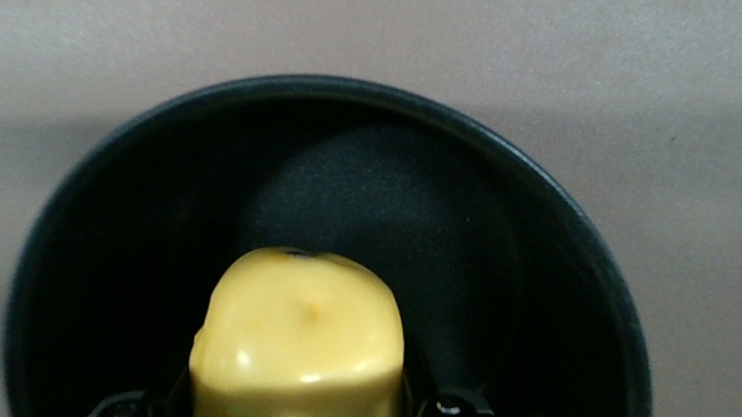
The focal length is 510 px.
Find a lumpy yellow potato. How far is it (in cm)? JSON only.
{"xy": [296, 362], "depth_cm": 13.2}
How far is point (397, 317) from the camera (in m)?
0.15
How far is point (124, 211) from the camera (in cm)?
17.0
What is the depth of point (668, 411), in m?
0.21
